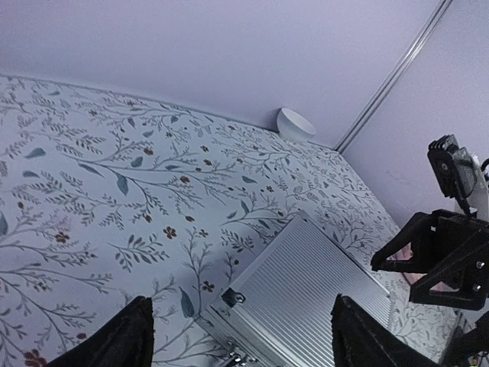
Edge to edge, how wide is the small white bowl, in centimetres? Something like 10.9 centimeters.
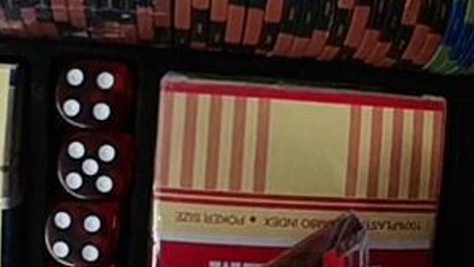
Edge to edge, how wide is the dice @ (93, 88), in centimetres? Something like 1.7 centimeters.
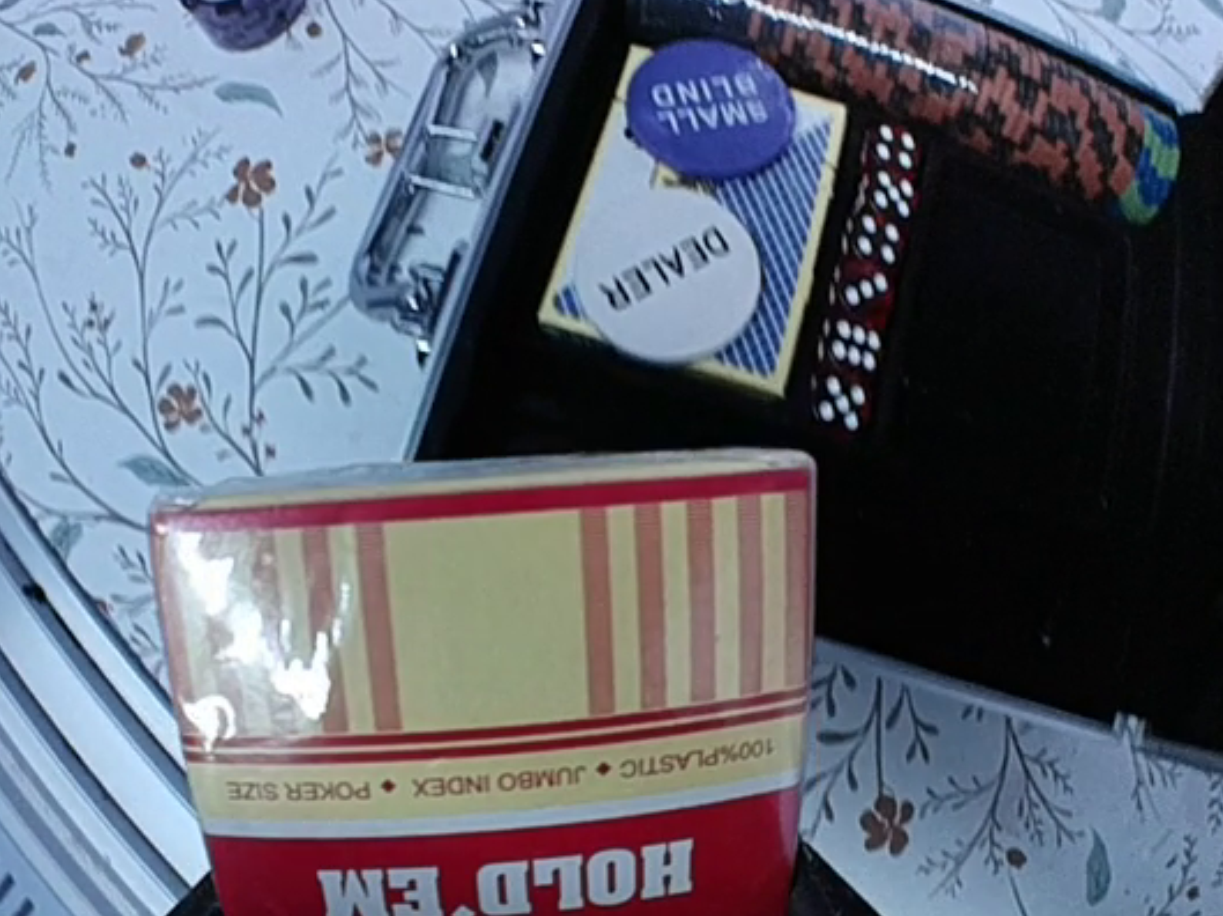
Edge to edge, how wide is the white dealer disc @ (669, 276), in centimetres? Something like 4.6 centimeters.
